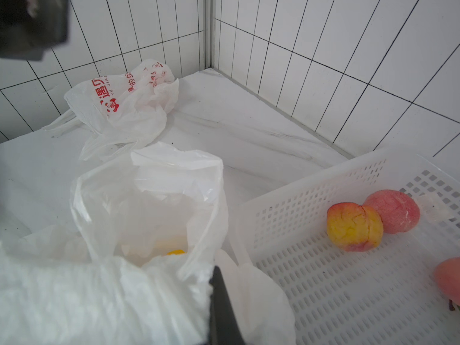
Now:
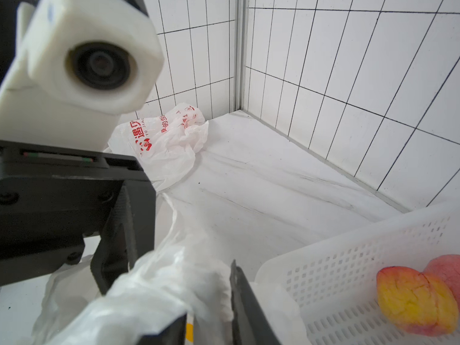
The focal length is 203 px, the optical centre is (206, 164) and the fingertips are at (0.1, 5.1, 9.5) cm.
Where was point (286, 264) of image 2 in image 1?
[253, 207]
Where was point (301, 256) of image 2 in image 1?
[267, 199]
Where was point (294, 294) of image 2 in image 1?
[261, 232]
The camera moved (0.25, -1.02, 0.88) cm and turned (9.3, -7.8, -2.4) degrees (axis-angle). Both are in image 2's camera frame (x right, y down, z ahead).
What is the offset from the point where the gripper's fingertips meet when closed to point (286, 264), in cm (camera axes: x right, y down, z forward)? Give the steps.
In image 1: (253, 207)
Lens distortion: small, but non-square pixels can throw off triangulation
Depth by eye ≈ 23.1 cm
Right of the camera ≈ 9.1 cm
Down from the camera ≈ 10.7 cm
Offset = (right, down, depth) - fingertips = (9.1, 10.7, 23.1) - (0.1, 5.1, 9.5) = (9.0, 5.6, 13.6) cm
Would closing now pinch that exact spot? no
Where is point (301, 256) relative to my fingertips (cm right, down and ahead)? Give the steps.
In image 1: (267, 199)
Lens distortion: small, but non-square pixels can throw off triangulation
Depth by eye ≈ 23.6 cm
Right of the camera ≈ 11.1 cm
Down from the camera ≈ 10.0 cm
Offset = (right, down, depth) - fingertips = (11.1, 10.0, 23.6) - (0.1, 5.1, 9.5) = (11.0, 4.9, 14.1) cm
Would closing now pinch that exact spot? no
